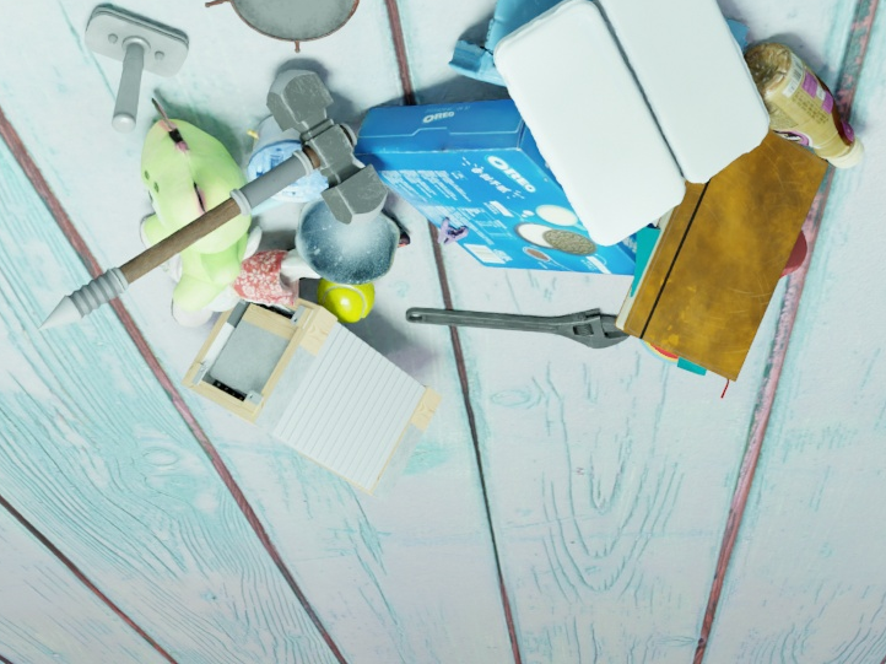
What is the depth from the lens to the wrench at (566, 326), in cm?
135.7
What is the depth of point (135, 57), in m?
0.932
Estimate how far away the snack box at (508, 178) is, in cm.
105.9
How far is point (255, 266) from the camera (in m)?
1.174
